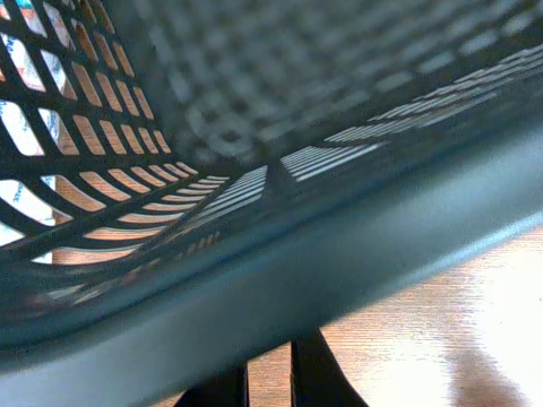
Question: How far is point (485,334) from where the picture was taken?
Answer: 33.1 cm.

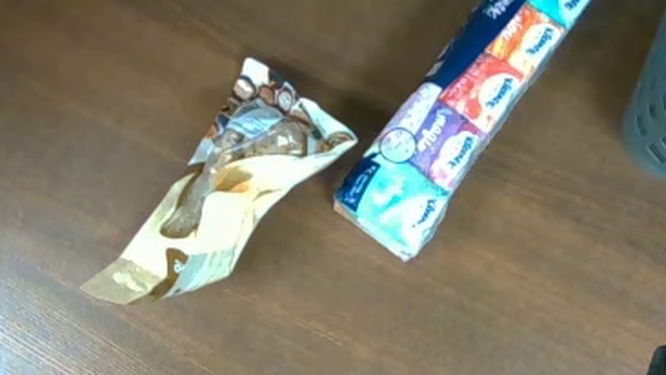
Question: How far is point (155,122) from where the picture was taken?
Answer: 48.9 cm.

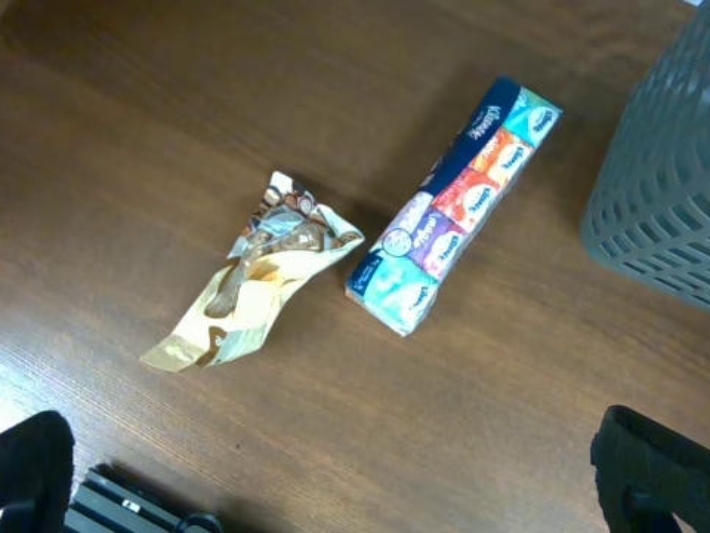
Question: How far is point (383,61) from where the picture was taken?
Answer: 53.7 cm.

